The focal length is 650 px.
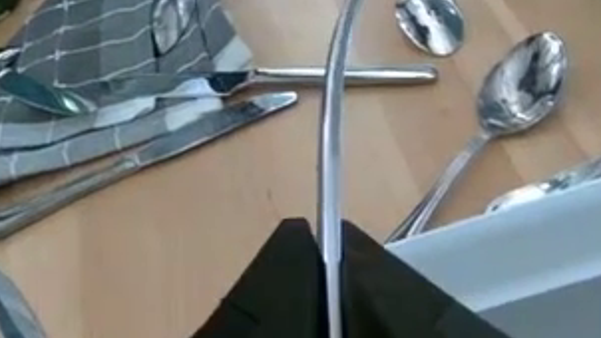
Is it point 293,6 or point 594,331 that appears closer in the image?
point 594,331

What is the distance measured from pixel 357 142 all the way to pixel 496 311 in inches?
4.79

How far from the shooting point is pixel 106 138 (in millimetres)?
407

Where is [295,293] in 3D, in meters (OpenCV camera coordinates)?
(-0.001, 0.015, 0.077)

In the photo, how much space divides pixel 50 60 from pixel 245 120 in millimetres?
174

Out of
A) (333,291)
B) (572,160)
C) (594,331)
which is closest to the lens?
(333,291)

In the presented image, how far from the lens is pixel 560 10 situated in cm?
38.9

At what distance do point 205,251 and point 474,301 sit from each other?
13.9 centimetres

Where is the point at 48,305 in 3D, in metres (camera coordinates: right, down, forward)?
(-0.139, 0.075, 0.349)

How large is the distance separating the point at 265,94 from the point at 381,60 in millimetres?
74

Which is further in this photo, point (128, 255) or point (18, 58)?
point (18, 58)

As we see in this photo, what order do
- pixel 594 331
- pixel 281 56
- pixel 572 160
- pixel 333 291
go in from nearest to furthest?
1. pixel 333 291
2. pixel 594 331
3. pixel 572 160
4. pixel 281 56

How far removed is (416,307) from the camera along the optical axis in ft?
0.245

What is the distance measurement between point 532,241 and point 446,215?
5.5cm

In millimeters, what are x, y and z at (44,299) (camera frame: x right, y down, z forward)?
(-142, 72, 352)

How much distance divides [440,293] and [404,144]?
283 mm

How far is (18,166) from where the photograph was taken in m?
0.403

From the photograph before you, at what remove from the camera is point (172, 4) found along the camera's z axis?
0.466 metres

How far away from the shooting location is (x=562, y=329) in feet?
0.910

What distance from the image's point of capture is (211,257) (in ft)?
1.128

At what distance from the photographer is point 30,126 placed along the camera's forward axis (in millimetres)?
424

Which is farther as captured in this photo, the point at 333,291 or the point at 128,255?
the point at 128,255

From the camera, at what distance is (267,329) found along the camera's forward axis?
68mm
